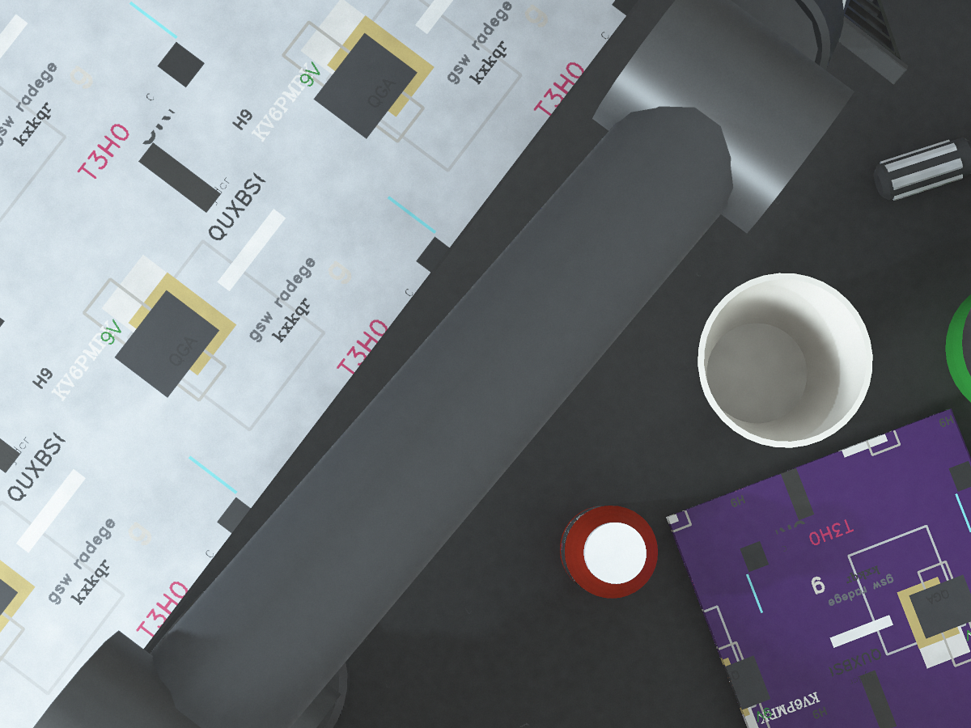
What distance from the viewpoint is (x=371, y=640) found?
117.1 centimetres

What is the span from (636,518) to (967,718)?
216 millimetres

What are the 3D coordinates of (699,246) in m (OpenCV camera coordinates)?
(0.115, -0.063, 1.186)

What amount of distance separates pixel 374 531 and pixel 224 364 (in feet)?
3.506

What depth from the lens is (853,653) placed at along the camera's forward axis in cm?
116.1

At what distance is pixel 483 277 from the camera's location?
2.726 ft

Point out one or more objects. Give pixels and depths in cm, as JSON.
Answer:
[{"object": "bottle", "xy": [608, 551], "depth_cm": 107.9}]

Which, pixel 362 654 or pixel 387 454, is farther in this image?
pixel 362 654

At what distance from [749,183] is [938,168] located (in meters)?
0.350

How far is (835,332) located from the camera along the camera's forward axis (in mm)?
1112

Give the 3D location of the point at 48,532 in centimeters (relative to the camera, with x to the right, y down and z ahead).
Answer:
(-36.1, 13.9, 181.7)

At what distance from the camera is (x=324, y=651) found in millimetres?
769

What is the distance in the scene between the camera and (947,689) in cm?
116.0

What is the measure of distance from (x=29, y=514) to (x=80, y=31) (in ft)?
1.329

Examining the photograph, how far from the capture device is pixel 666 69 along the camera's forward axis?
0.843 metres

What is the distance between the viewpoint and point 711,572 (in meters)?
1.163

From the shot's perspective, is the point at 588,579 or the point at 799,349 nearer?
the point at 588,579

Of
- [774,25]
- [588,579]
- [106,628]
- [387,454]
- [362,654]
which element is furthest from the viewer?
[106,628]
